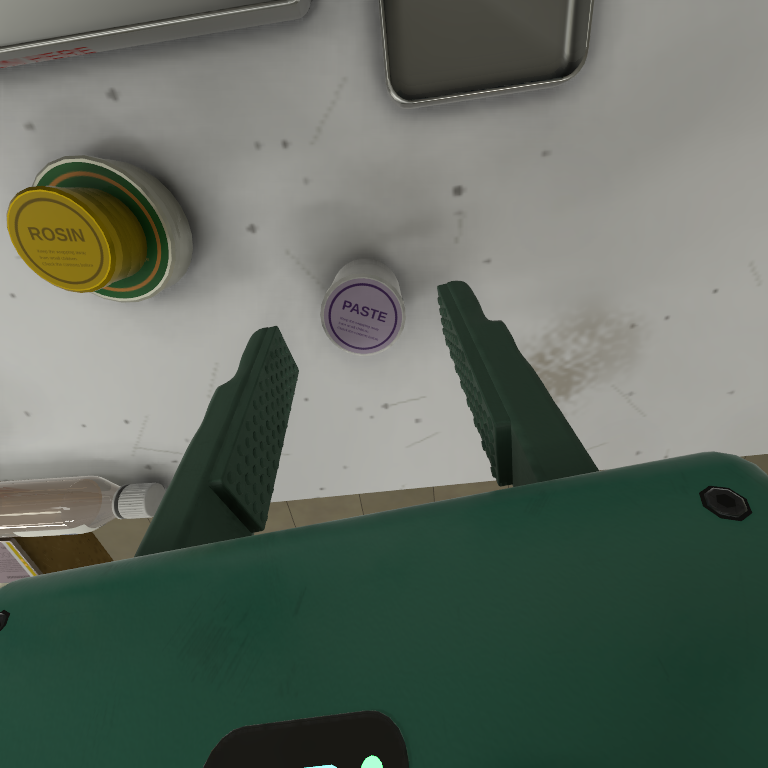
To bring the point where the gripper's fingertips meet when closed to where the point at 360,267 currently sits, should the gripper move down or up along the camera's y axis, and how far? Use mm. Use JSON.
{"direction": "up", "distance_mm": 23}

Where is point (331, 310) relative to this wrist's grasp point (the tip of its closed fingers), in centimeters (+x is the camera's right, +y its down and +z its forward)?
(-1.2, -0.4, -0.1)

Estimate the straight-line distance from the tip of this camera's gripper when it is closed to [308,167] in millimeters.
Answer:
69

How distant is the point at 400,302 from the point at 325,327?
32 mm

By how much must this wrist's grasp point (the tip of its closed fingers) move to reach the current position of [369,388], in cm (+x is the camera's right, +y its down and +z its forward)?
(0.0, 2.8, 5.7)

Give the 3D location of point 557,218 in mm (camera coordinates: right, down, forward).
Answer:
(77, -73, 161)

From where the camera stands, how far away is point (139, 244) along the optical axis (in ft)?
0.468

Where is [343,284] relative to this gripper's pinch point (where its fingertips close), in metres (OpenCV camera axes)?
(-0.007, -0.013, -0.006)

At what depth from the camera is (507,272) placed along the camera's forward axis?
172 mm

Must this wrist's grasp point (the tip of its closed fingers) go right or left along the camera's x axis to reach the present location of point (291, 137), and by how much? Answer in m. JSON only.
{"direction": "left", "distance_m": 0.029}

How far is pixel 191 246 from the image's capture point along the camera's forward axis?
0.164 m

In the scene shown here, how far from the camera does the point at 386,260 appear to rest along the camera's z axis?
0.169 m

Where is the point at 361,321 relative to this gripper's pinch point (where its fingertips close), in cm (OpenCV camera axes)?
(-0.1, 0.0, 0.1)

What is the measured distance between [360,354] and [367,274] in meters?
0.033

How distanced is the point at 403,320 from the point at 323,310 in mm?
32

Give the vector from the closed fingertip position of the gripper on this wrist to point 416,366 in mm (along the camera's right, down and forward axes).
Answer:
(26, 16, 51)

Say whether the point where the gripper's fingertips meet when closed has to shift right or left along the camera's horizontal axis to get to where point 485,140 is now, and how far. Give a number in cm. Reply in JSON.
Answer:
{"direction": "right", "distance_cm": 4.9}

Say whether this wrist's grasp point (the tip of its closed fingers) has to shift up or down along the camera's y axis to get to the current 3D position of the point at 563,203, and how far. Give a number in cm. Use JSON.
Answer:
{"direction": "up", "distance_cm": 5.3}

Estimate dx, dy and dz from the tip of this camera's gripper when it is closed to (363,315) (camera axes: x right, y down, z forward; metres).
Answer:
(0.000, -0.002, 0.000)

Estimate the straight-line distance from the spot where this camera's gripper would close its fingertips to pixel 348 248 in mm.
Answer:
44
